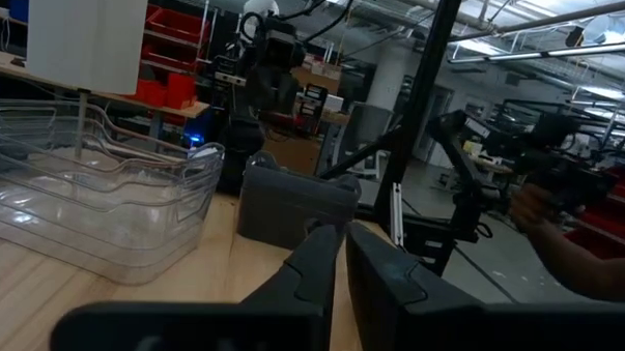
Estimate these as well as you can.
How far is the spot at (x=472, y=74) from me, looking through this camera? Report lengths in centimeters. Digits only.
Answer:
504.1
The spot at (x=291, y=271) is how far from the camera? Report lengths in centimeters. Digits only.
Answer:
7.1
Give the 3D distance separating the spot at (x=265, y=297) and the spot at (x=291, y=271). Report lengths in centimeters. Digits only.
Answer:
1.1
